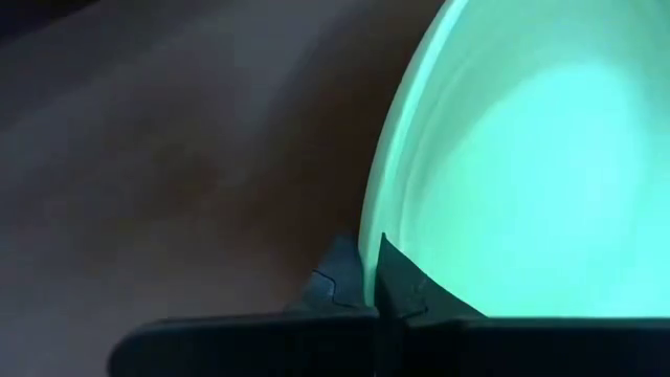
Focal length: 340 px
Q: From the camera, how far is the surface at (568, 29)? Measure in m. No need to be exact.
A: 0.13 metres.
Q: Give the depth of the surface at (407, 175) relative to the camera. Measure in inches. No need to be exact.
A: 5 inches.
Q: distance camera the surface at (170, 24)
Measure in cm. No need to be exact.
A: 11 centimetres.
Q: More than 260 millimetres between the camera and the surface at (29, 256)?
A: No.
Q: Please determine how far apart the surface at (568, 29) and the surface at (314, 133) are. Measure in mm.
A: 104 millimetres.
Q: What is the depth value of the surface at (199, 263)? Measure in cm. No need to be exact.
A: 13 centimetres.
